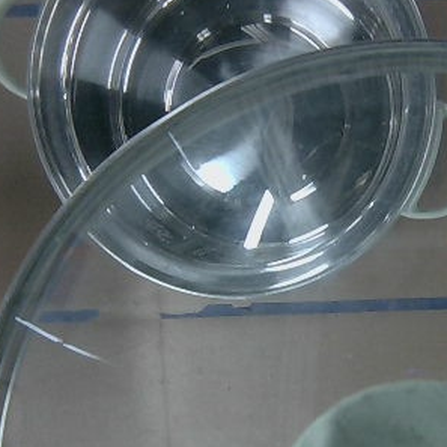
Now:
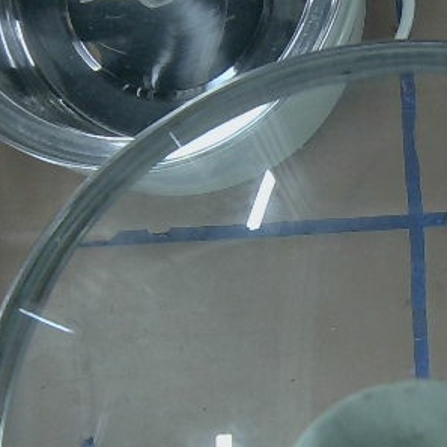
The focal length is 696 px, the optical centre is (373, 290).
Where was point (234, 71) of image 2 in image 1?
[316, 184]
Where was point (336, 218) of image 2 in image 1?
[398, 299]
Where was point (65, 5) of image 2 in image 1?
hidden
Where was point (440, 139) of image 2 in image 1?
out of view
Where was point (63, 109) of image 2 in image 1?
[172, 221]
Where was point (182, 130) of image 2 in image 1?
moved
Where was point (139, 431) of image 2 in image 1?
out of view
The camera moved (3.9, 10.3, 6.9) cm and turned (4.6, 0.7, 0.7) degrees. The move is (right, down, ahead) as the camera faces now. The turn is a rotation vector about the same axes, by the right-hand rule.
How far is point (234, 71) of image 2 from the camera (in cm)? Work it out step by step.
Match in image 1: (316, 184)
Lens distortion: small
Without the rotation = (316, 184) rotated by (-4.6, -0.7, -0.7) degrees = (307, 241)
Shift in y = 241 − 71 = 170 px
Pixels from centre = 241 − 290 = -49 px
Depth = (focal length × move down − pixels from centre × move ahead) / shift = (696 × 10.3 − (-49) × 6.9) / 170 = (7168.8 − (-338.1)) / 170 = 7506.9 / 170 = 44.2 cm
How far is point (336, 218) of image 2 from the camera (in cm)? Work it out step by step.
Match in image 1: (398, 299)
Lens distortion: small
Without the rotation = (398, 299) rotated by (-4.6, -0.7, -0.7) degrees = (390, 355)
Shift in y = 355 − 218 = 137 px
Pixels from centre = 355 − 290 = 65 px
Depth = (focal length × move down − pixels from centre × move ahead) / shift = (696 × 10.3 − 65 × 6.9) / 137 = (7168.8 − 448.5) / 137 = 6720.3 / 137 = 49.1 cm
